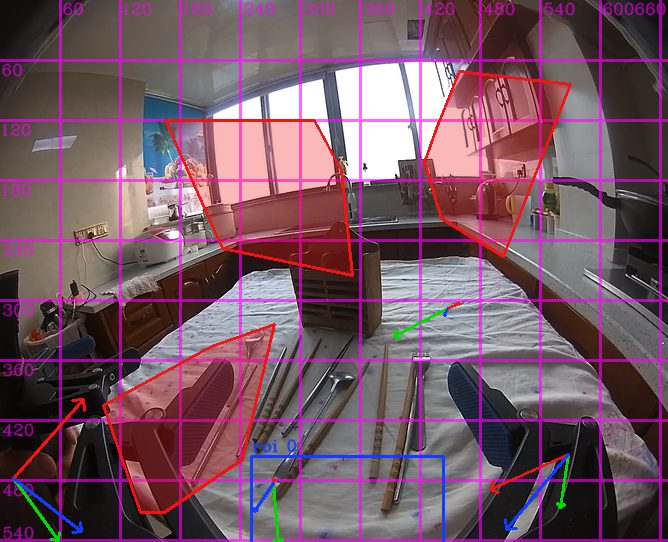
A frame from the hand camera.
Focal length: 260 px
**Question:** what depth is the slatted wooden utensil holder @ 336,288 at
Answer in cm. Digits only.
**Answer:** 42

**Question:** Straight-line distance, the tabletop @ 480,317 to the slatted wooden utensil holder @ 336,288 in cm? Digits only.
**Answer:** 27

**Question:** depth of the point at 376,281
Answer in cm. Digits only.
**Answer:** 43

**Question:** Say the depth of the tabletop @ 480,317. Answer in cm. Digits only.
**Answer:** 42

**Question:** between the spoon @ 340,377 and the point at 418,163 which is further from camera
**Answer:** point at 418,163

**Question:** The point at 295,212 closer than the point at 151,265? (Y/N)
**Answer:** N

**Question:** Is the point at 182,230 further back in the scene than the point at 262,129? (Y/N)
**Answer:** N

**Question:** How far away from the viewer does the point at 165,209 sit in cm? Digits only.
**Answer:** 160

